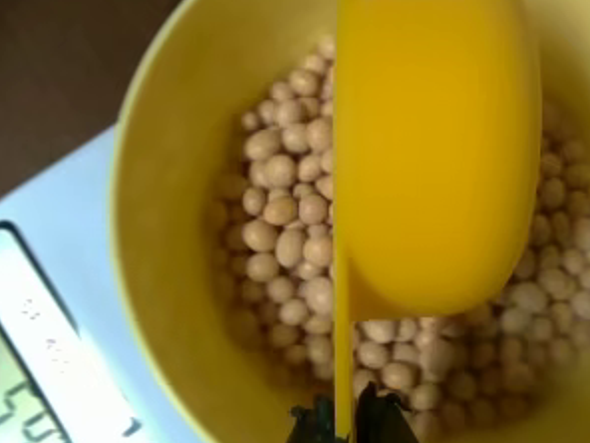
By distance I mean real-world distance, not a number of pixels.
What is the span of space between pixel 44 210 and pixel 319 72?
8.5 cm

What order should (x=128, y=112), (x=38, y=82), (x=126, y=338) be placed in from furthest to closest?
(x=38, y=82)
(x=126, y=338)
(x=128, y=112)

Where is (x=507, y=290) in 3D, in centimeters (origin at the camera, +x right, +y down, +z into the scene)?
(4.7, 1.5, 13.9)

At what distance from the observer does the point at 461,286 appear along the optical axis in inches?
3.85

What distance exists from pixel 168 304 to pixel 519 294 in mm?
74

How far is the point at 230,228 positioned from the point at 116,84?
92mm

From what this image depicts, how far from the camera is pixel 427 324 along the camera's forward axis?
14.1cm

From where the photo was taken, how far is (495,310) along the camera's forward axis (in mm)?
140

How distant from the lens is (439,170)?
3.62 inches

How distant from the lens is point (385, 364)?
138 millimetres

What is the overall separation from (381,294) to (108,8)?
0.531 ft

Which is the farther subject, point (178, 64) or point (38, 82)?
point (38, 82)

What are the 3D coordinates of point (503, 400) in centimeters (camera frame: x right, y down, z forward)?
(4.5, 3.8, 13.6)

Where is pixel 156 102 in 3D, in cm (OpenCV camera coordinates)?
(-2.6, -2.2, 12.2)

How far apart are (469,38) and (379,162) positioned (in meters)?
0.023

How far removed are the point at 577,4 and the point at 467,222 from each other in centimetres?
6.3

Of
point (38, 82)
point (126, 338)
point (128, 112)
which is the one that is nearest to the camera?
point (128, 112)

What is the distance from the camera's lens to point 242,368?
131mm

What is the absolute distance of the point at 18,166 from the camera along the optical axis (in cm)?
20.7

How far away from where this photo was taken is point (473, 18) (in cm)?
9.6

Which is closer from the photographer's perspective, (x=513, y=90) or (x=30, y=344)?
(x=513, y=90)

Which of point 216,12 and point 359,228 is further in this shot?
point 216,12

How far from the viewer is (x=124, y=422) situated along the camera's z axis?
0.168 meters
